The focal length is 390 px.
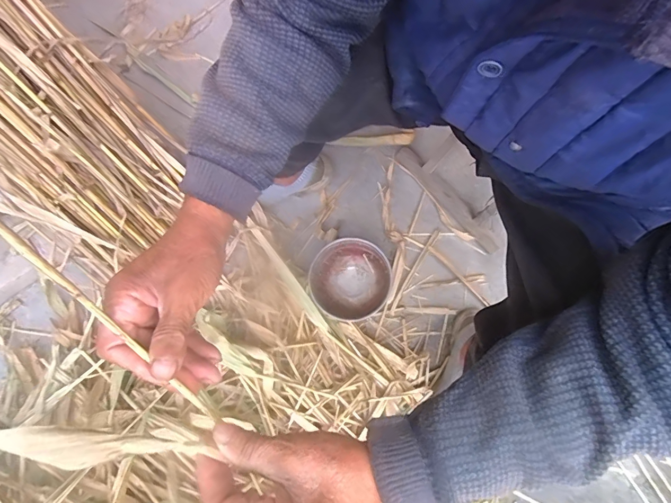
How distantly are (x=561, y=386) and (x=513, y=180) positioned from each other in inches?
8.64

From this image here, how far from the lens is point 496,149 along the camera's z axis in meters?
0.29

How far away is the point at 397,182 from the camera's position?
2.830 ft

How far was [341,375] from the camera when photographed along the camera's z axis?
0.78 m

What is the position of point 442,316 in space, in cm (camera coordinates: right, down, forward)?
(22.3, 13.5, 82.1)

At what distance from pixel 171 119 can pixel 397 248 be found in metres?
0.57

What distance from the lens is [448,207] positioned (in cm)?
84.3

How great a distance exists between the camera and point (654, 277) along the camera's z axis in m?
0.25

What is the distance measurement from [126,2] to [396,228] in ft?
2.71

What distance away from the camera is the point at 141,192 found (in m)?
0.72

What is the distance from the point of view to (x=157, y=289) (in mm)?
288

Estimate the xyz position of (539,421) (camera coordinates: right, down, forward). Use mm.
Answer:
(133, 111, 257)

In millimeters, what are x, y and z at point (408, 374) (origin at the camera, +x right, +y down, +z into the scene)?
(139, 236, 753)

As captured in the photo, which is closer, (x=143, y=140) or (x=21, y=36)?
(x=21, y=36)

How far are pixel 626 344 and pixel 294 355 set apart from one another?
614mm

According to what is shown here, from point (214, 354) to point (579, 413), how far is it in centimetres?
26.3

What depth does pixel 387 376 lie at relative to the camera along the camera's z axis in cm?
77.0

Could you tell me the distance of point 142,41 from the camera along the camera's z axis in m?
0.90

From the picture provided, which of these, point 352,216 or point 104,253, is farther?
point 352,216

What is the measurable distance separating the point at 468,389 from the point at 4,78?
697mm

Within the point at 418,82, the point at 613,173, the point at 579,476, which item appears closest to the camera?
the point at 613,173

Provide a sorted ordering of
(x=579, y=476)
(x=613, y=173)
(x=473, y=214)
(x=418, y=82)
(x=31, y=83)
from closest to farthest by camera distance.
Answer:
(x=613, y=173) < (x=579, y=476) < (x=418, y=82) < (x=31, y=83) < (x=473, y=214)

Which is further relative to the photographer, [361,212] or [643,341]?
[361,212]
